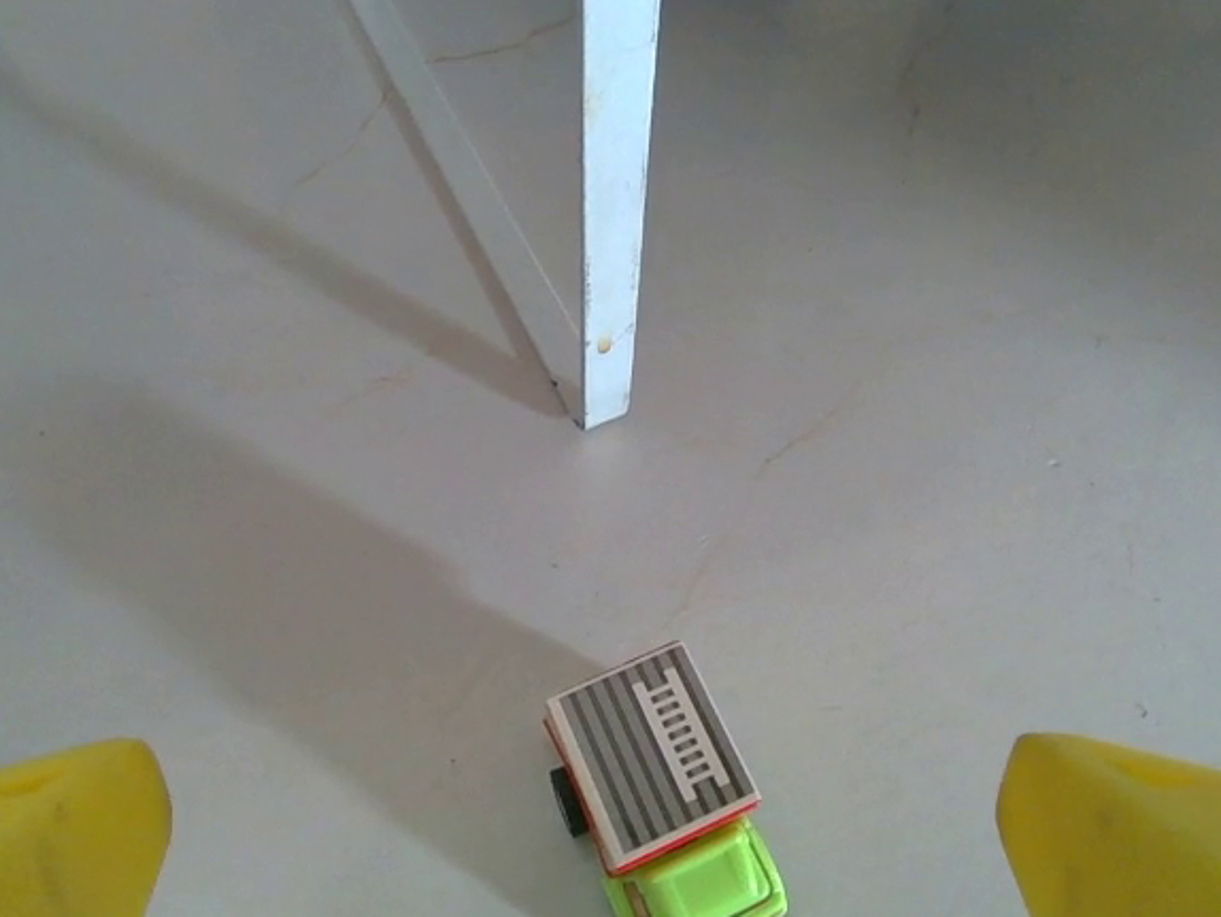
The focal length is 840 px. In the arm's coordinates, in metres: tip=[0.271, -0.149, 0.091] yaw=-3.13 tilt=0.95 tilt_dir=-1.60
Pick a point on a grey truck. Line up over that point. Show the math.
Grey truck: pixel (651, 758)
Where the gripper would land: (566, 838)
Error right in the picture ≈ 0.014 m
Error up in the picture ≈ 0.009 m
Picture right, in the arm's axes = (cos(yaw), sin(yaw)) = (cos(-3.13), sin(-3.13)) = (-1.000, -0.012)
Picture up, in the arm's axes = (-sin(yaw), cos(yaw)) = (0.012, -1.000)
Move = error right × picture right + error up × picture up = 0.014 × (-1.000, -0.012) + 0.009 × (0.012, -1.000) = (-0.014, -0.009) m
Goal = tip + move = (0.271, -0.149) + (-0.014, -0.009) = (0.257, -0.158) m
Distance to move = √((-0.014)² + (-0.009)²) = 0.017 m
Lined up already (within 0.02 m)? 0.017 < 0.02, so yes
